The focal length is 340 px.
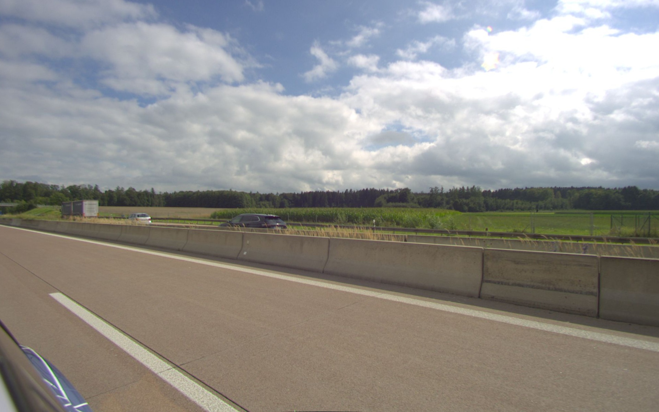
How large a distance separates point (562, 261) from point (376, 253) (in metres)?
3.25

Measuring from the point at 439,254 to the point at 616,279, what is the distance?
2.50m

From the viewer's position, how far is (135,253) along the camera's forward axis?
486 inches

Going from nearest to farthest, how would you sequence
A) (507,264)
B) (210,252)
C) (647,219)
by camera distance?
(507,264)
(210,252)
(647,219)

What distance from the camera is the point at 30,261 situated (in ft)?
33.8

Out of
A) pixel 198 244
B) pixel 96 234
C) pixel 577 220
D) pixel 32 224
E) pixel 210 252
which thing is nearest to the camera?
pixel 210 252

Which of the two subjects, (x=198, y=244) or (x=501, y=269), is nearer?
(x=501, y=269)

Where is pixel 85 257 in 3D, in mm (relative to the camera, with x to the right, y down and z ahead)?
(-7904, 1690, 11334)

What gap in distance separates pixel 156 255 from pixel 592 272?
11821mm

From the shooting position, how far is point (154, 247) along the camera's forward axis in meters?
14.2

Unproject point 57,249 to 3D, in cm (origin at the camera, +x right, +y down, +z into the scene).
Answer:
(-1084, 178, 1389)

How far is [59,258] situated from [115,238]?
21.7 ft

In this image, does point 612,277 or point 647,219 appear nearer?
point 612,277

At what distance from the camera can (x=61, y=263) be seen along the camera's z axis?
1003 centimetres

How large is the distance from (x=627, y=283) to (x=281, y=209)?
64.5 meters

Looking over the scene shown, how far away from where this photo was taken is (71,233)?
23071mm

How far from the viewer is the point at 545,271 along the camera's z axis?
17.2 feet

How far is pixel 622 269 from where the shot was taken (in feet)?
15.3

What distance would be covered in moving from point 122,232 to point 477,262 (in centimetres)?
1719

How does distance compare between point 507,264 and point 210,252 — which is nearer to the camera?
point 507,264

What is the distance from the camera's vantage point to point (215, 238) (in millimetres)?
11443

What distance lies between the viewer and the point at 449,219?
3433 centimetres

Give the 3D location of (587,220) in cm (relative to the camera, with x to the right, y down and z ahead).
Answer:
(2153, 126, 2801)
